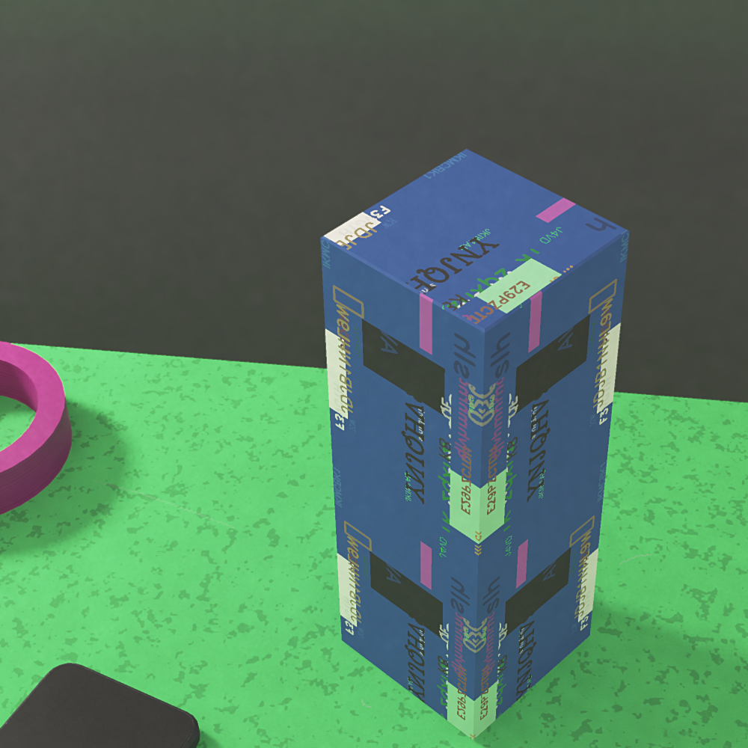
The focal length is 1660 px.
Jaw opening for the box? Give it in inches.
4.0 in

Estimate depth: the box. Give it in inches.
21.3 in

